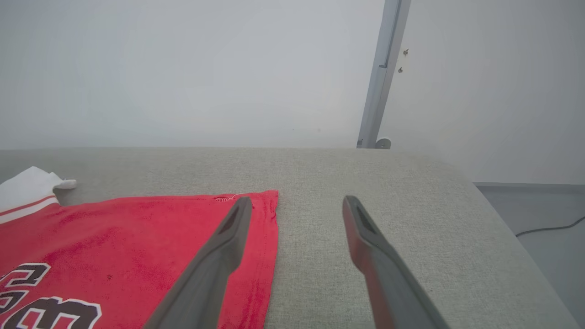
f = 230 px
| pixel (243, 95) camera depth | 53.3 centimeters |
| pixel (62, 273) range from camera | 20.7 centimeters |
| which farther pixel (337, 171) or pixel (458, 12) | Pixel (458, 12) |
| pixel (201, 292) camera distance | 6.2 centimeters |
